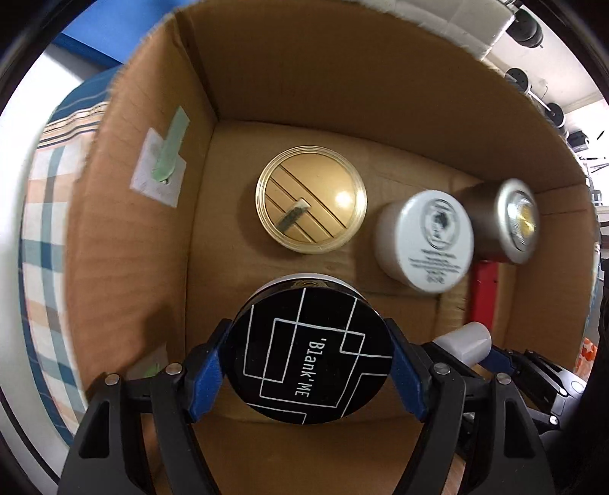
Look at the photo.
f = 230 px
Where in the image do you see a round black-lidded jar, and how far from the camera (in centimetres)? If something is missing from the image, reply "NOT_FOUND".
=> (310, 352), 8.9 cm
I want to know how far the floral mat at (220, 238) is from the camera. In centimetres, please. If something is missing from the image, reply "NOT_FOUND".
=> NOT_FOUND
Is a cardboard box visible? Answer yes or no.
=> Yes.
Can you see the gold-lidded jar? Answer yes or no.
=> Yes.
